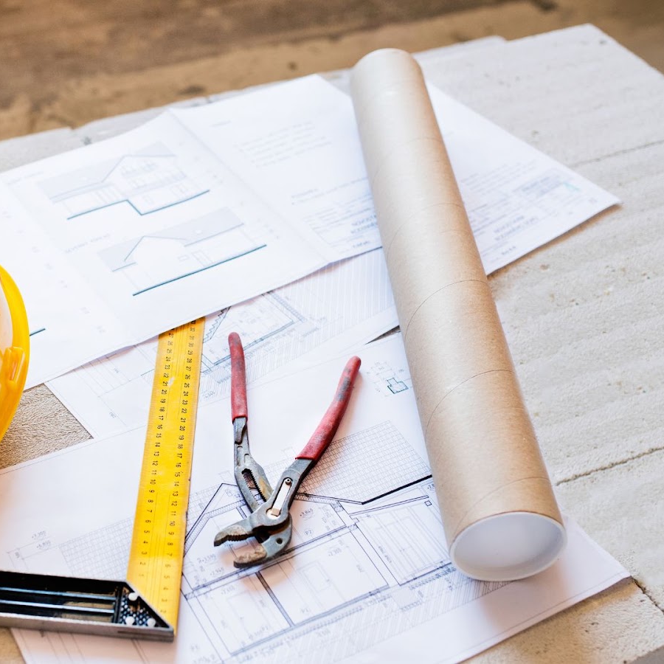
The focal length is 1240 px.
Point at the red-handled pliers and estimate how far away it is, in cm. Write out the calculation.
Position in the image: (255, 479)
Edges: (248, 566), (350, 358)
Span in pixels = sqrt((350 - 248)^2 + (566 - 358)^2) = 232 px
Actual span ≈ 20.6 cm
Depth = focal length * actual span / span in pixels = 1240 * 20.6 / 232 = 110.1 cm
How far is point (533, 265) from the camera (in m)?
1.343
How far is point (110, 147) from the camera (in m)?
1.509
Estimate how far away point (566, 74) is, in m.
1.645
